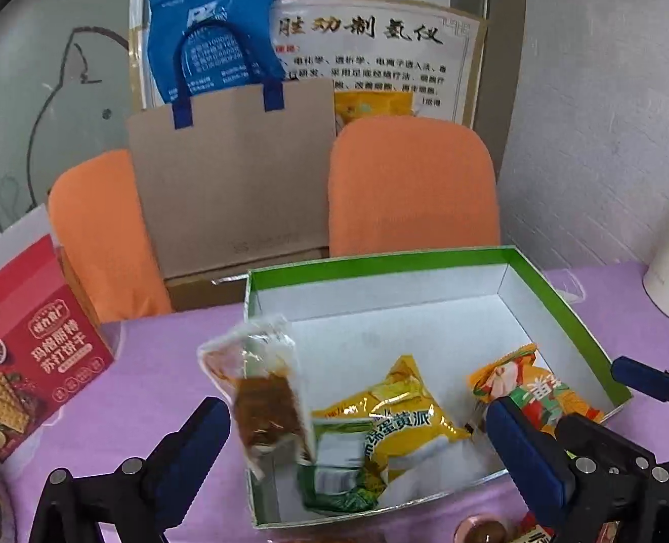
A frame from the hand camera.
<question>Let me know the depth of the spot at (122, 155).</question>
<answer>555 millimetres</answer>
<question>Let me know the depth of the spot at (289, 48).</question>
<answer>652 millimetres</answer>
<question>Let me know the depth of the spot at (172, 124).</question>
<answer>497 millimetres</answer>
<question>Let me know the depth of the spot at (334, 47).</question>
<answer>661 millimetres</answer>
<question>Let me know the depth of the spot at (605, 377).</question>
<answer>173 millimetres</answer>
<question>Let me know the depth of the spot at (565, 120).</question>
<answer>583 millimetres</answer>
